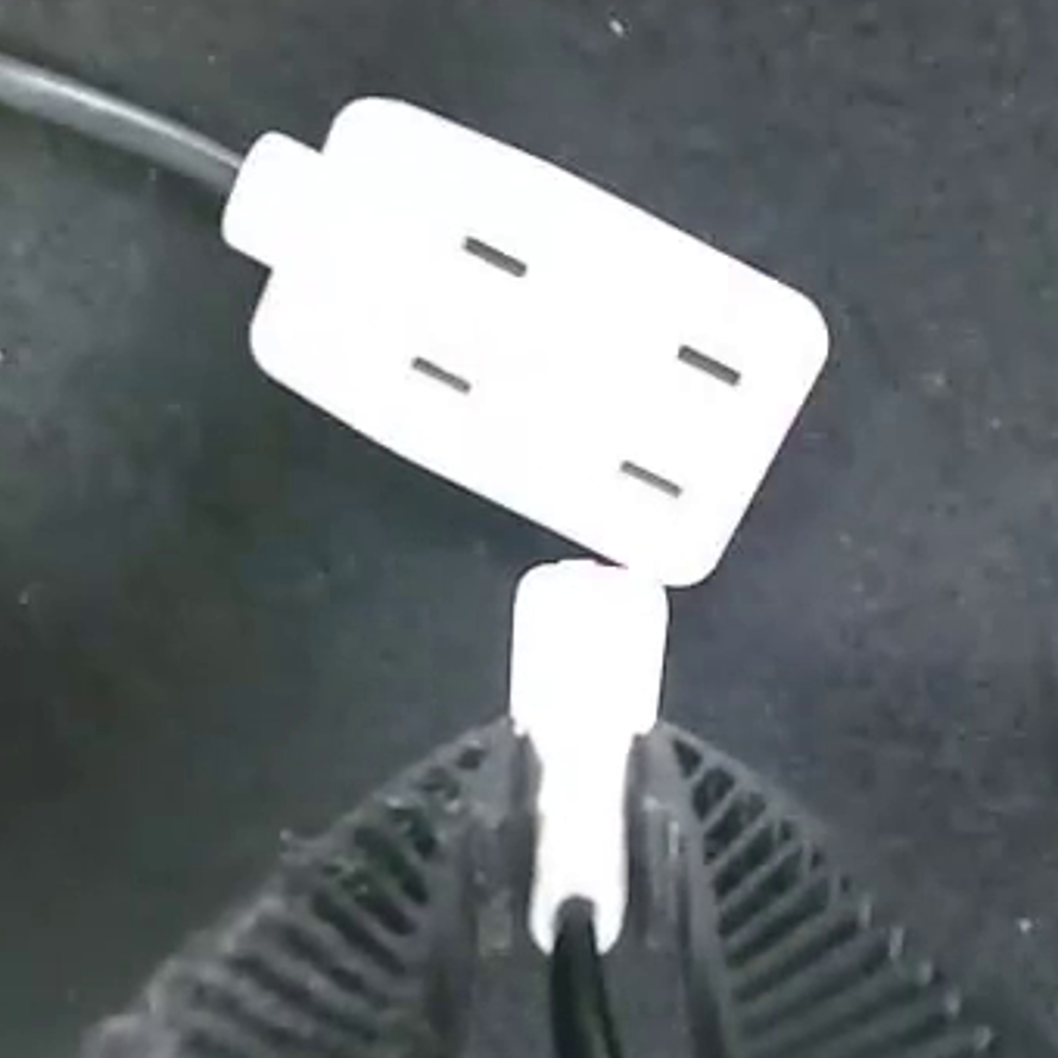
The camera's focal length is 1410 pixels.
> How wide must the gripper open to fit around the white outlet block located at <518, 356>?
3.0 cm, roughly.
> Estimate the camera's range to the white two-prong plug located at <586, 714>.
Estimated at 13.3 cm.
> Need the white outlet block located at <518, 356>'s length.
I'd say 5.8 cm.
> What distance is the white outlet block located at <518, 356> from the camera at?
The camera is 13.1 cm from the white outlet block located at <518, 356>.
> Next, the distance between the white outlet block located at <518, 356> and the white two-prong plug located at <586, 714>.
Somewhere around 3.4 cm.
